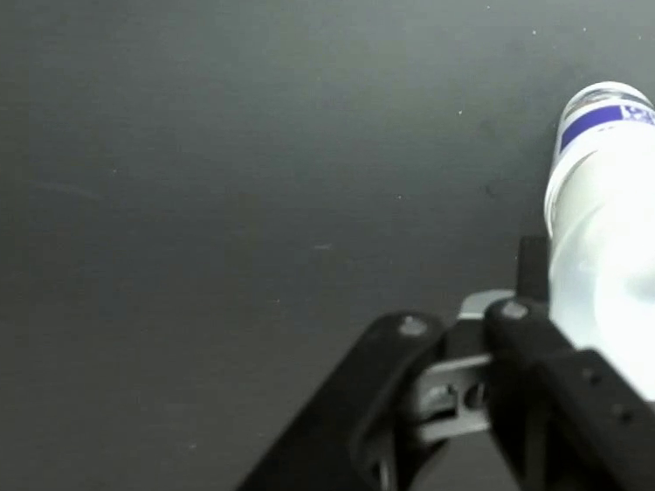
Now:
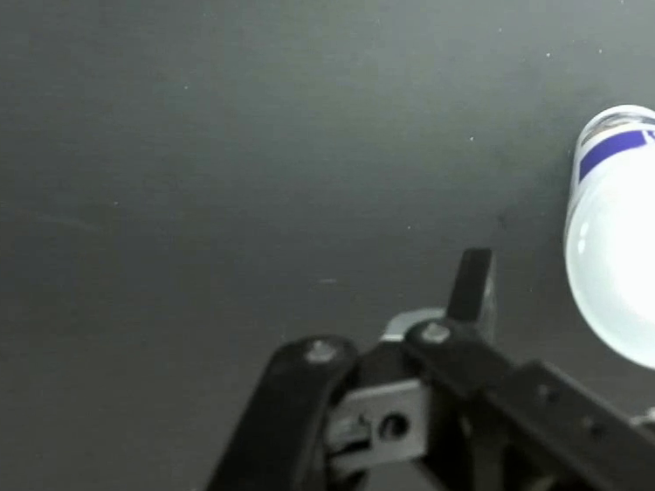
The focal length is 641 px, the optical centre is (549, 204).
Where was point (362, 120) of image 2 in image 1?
[355, 94]
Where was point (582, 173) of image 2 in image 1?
[564, 144]
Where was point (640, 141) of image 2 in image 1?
[618, 116]
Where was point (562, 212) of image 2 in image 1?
[545, 183]
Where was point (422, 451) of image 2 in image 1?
on the gripper
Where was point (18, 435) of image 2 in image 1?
[22, 397]
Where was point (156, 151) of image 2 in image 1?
[154, 123]
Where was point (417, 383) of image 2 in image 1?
on the gripper
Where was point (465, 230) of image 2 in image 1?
[453, 201]
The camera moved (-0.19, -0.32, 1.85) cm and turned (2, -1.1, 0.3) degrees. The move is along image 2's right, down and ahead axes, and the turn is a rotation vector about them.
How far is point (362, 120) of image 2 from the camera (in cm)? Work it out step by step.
Match in image 1: (355, 94)
Lens distortion: small
Without the rotation = (355, 94) rotated by (-2, 1.1, -0.3) degrees = (369, 118)
Shift in x = 369 − 362 = 7 px, too small to triangulate
Depth ≈ 37.5 cm
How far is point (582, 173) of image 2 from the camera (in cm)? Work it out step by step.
Match in image 1: (564, 144)
Lens distortion: small
Without the rotation = (564, 144) rotated by (-2, 1.1, -0.3) degrees = (576, 166)
Shift in y = 166 − 173 = -7 px, too small to triangulate
Depth ≈ 24.7 cm
